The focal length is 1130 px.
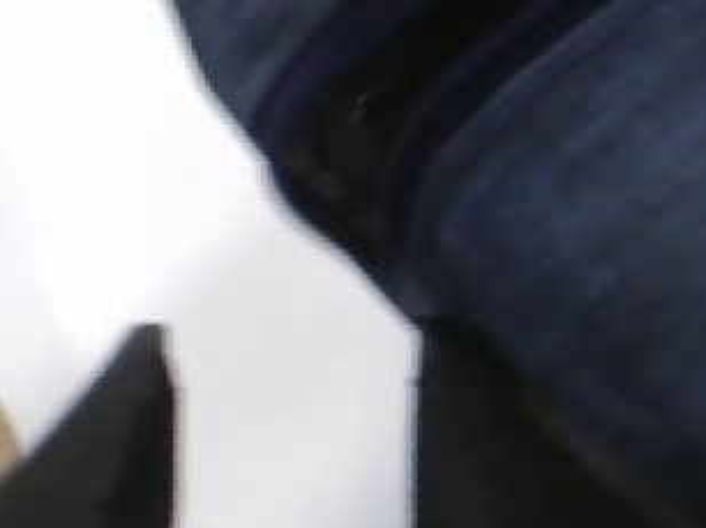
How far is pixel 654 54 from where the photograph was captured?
9.3 cm

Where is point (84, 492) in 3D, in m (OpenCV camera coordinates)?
(-0.020, 0.017, 0.085)

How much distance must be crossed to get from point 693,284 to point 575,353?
0.012m

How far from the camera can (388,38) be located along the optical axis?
0.107m

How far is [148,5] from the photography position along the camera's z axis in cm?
35.7

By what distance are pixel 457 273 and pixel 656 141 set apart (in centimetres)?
2.2

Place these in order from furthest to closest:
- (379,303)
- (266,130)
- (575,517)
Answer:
(379,303), (266,130), (575,517)

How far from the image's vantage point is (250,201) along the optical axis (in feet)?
1.037

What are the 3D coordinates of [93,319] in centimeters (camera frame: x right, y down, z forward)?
(-7.4, 1.6, 32.3)

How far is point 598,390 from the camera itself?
0.099 m

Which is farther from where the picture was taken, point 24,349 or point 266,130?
point 24,349

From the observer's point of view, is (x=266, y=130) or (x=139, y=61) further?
(x=139, y=61)

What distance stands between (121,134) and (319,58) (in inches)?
9.66

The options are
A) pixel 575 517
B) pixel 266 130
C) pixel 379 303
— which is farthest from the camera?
pixel 379 303

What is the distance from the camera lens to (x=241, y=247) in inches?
12.27

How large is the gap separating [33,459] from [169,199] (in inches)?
9.50

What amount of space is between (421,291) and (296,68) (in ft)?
0.082

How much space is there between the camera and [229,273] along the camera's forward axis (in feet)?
1.020

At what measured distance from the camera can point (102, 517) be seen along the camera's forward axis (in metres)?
0.083

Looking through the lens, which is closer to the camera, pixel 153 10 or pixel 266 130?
pixel 266 130

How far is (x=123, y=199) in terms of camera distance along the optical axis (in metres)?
0.334

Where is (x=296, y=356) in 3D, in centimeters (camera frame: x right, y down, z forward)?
(-1.5, 2.4, 29.4)

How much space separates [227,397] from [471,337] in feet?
0.641
